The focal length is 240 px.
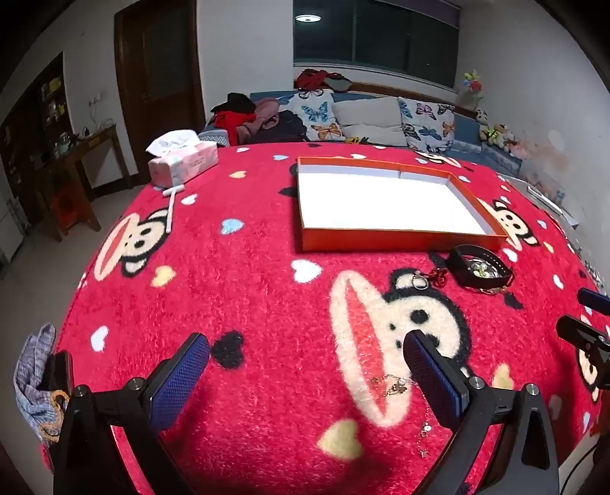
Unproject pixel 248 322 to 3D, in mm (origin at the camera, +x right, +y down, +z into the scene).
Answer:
(-49, 49, 192)

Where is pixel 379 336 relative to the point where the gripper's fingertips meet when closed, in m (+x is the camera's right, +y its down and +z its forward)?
(0.062, 0.025, 0.053)

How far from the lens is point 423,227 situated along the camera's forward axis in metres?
0.288

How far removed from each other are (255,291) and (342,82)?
2.122 meters

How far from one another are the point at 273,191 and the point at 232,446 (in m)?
0.327

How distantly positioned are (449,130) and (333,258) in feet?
7.287

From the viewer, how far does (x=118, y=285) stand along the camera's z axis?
8.46 inches

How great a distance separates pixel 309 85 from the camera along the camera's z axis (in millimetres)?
1508

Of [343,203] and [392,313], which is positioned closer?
[392,313]

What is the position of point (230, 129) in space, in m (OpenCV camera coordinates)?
(-0.459, -0.825, 1.204)

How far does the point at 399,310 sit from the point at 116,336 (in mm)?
280

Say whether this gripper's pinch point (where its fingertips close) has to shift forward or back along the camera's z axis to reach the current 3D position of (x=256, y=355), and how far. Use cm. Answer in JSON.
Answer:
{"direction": "forward", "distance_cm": 4.1}

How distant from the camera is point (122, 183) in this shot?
76.22 inches

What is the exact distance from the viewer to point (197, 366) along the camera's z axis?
0.095m

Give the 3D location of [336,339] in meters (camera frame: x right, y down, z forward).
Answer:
(0.025, 0.060, 0.183)

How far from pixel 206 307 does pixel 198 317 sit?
1.2 centimetres

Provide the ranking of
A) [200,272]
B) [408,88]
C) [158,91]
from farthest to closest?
[408,88]
[158,91]
[200,272]

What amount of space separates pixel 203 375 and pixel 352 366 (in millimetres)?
117

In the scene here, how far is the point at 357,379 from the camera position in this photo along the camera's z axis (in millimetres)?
159

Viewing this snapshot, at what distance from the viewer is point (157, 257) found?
0.810 ft

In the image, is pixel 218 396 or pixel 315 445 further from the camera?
pixel 218 396

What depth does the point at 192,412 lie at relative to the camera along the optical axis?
13.5 cm

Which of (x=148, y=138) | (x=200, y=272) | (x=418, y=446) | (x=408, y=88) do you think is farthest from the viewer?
(x=408, y=88)

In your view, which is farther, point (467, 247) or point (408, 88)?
point (408, 88)

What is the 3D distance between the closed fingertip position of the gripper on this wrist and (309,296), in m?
0.083

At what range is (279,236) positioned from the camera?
0.270 metres

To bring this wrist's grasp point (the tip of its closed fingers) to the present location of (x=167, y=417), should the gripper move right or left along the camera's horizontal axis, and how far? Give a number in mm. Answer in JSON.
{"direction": "left", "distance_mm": 50}
